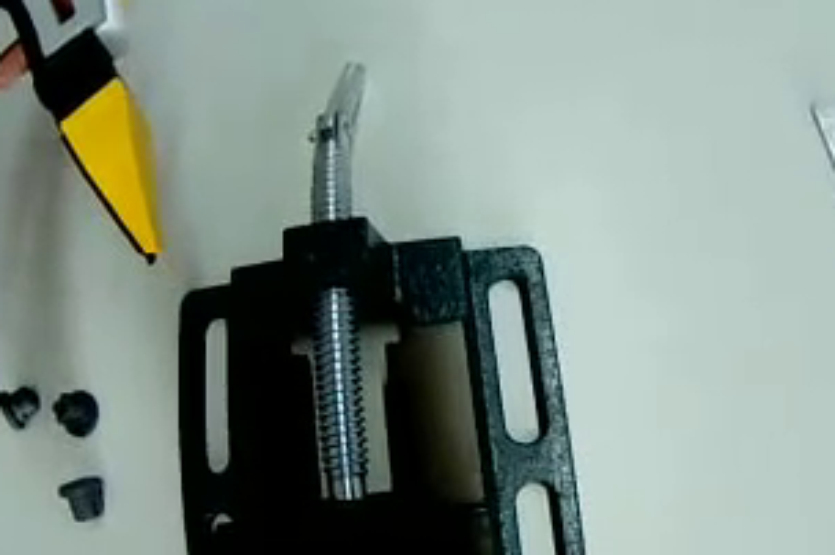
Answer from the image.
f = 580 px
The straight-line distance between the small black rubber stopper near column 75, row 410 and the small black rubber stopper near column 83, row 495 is 34 mm.
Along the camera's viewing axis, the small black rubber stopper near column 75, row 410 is 187 mm out.
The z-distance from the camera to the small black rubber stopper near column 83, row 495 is 179 mm.
